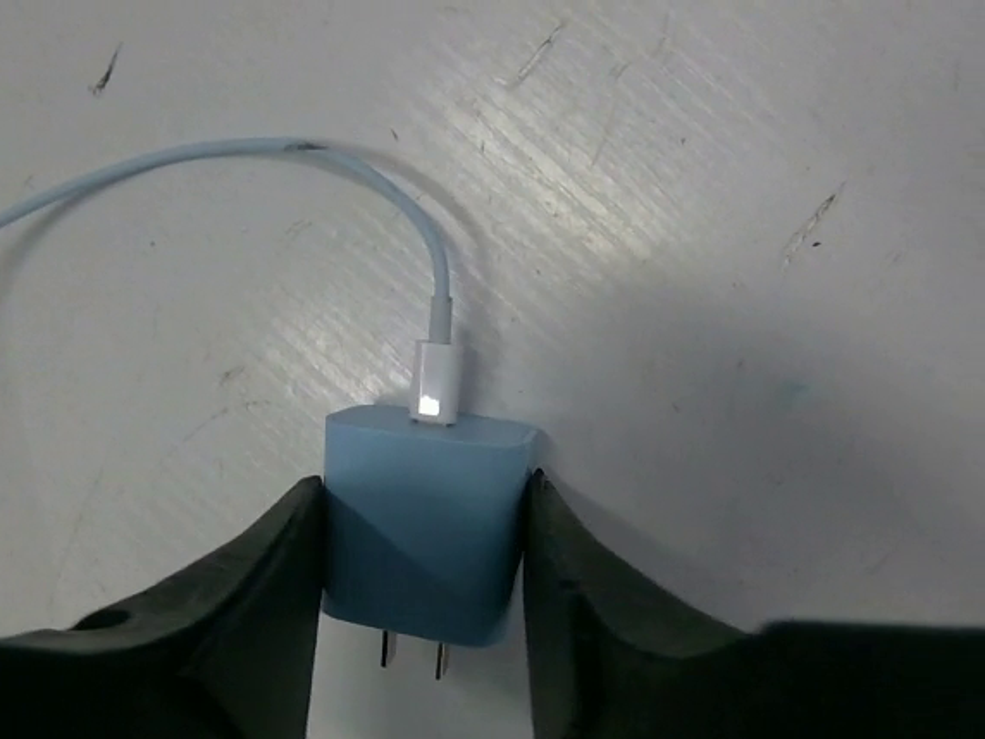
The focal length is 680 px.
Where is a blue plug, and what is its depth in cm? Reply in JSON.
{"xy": [422, 495], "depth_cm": 12.8}
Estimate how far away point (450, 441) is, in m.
0.12
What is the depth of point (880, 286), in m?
0.13
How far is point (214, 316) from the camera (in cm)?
16.4
